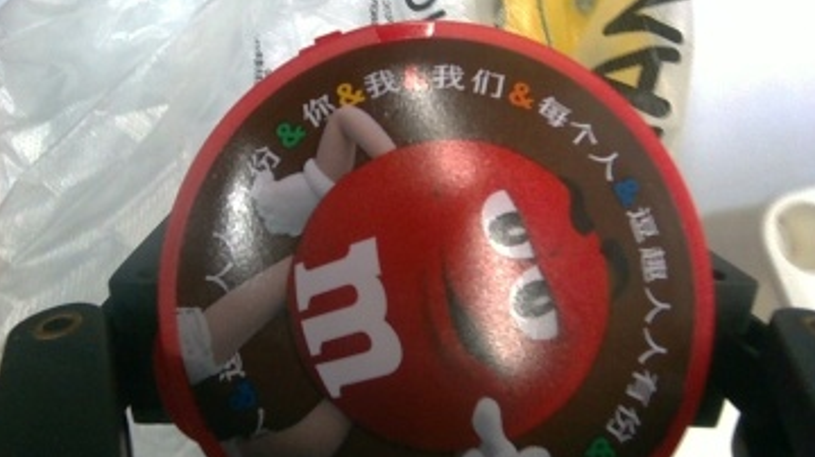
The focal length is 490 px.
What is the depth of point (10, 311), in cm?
12.8
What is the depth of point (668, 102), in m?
0.144
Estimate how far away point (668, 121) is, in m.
0.143
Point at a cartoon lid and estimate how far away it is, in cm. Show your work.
Pixel: (438, 288)
Endpoints: (166, 240), (702, 240)
Apparent size = 702 - 166 = 536 px
Real size ≈ 5.9 cm
Depth = focal length × real size / apparent size = 490 × 5.9 / 536 = 5.4 cm
